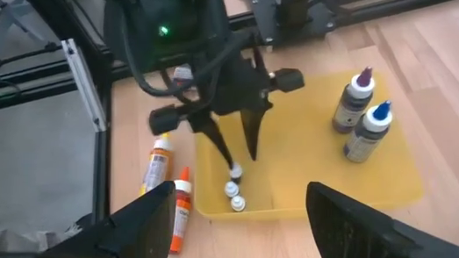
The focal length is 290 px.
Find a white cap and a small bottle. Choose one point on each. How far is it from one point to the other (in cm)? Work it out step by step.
White cap: at (238, 201), depth ~ 38.4 cm
Small bottle: at (372, 127), depth ~ 32.3 cm
Offset across the image ~ 17.7 cm
Depth offset = 38.4 - 32.3 = 6.1 cm
Total distance = sqrt(offset across the image**2 + depth offset**2) = sqrt(17.7**2 + 6.1**2) = 18.7 cm
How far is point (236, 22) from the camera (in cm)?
53.3
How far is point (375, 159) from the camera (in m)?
0.394
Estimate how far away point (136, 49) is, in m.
0.246
